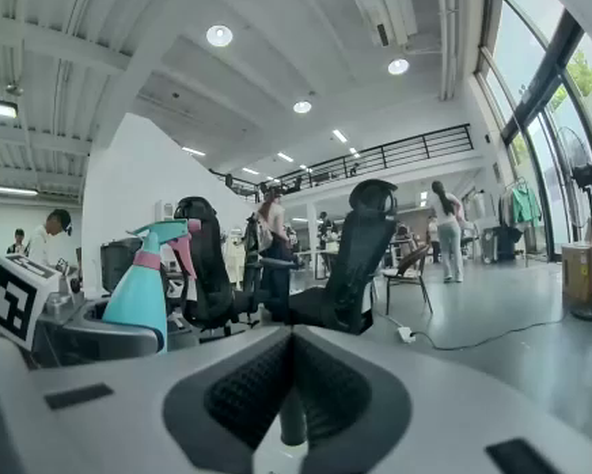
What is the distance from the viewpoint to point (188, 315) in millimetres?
1270

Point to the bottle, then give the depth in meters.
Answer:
(139,285), 0.180 meters

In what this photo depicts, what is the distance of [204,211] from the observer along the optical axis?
117.1 centimetres

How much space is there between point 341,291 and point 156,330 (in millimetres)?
899

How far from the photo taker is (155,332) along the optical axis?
167 mm

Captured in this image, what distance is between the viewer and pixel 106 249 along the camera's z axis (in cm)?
202.4

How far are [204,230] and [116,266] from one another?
1843mm

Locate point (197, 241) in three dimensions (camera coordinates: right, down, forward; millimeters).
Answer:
(-597, 29, 1170)

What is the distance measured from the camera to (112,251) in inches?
79.02

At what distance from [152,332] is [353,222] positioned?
0.80 metres

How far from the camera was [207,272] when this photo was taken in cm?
122.8

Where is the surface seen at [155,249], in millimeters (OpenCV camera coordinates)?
(-160, 16, 207)

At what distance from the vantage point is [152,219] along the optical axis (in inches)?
114.37

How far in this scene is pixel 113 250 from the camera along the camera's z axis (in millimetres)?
2007

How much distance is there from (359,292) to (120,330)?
3.308 ft
